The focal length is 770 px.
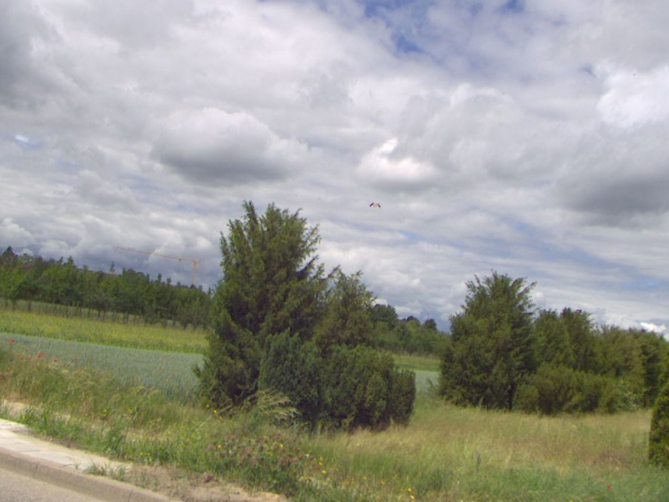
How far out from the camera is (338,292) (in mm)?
22741

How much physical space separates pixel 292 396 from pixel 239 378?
2047 mm

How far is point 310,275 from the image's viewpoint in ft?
66.0

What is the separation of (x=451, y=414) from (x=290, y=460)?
11599 mm

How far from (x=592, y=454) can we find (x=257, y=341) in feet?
29.8

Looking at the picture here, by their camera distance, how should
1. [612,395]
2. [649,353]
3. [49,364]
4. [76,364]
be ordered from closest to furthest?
[49,364] → [76,364] → [612,395] → [649,353]

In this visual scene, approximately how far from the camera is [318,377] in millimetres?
16881

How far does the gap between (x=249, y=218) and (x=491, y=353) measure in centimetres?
1494

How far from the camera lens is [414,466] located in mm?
13133

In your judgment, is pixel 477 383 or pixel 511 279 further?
pixel 511 279

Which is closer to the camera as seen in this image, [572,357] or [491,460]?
[491,460]

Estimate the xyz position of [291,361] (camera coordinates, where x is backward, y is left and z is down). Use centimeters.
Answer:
(-1672, 94, 233)

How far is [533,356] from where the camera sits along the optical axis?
33459 mm

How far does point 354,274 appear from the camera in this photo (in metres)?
22.9

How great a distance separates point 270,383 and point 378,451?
3.46m

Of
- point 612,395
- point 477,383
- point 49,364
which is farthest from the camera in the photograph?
point 612,395

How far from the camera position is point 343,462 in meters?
13.3

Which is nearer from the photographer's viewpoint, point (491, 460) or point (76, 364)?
point (491, 460)

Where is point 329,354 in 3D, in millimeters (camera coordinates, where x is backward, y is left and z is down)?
(-19445, 145, 2515)

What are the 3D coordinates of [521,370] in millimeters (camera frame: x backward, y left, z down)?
(-33809, -8131, 5027)

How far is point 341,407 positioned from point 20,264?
60.1m

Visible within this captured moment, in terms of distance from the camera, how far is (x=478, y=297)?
3220cm

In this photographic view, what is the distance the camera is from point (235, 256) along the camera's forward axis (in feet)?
61.8
